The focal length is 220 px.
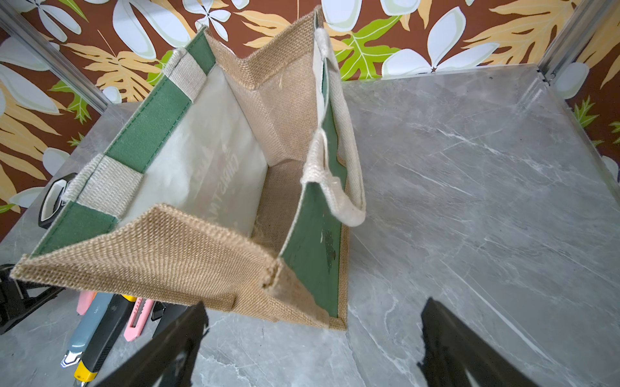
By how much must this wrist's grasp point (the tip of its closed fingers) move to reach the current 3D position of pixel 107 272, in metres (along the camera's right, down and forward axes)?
(-0.146, 0.003, 0.061)

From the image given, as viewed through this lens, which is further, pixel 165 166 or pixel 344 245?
pixel 344 245

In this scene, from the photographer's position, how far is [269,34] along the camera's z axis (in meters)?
0.49

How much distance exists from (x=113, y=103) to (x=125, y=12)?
34.4 centimetres

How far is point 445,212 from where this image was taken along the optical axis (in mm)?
333

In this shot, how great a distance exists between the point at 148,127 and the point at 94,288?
0.13 m

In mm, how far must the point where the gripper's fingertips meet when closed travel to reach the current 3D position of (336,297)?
215

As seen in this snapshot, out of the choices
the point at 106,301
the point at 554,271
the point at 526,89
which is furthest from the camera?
the point at 526,89

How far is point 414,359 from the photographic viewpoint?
257 millimetres

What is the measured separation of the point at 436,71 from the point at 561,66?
228mm

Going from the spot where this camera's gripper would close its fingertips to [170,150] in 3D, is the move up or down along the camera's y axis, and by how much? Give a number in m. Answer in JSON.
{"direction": "up", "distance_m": 0.091}

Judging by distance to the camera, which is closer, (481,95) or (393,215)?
(393,215)

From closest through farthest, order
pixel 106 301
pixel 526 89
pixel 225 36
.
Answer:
pixel 106 301, pixel 526 89, pixel 225 36

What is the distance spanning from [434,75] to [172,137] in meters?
0.53

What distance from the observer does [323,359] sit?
27.2cm

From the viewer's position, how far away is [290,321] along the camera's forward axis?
0.29 metres

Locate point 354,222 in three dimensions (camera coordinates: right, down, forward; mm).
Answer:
(36, 22, 172)

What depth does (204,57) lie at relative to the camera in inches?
9.99

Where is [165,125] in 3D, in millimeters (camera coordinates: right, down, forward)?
(-145, -63, 219)

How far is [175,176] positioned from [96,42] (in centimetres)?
62.6

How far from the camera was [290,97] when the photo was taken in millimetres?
275

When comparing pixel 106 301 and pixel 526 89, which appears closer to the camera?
pixel 106 301

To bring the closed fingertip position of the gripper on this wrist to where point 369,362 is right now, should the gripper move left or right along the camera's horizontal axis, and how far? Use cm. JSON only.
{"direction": "right", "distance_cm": 7.3}

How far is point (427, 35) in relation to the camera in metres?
0.46

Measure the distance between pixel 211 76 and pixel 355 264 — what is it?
303mm

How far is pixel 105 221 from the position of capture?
173 mm

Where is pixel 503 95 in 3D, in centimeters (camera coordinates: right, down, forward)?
(37.8, -17.6, 42.0)
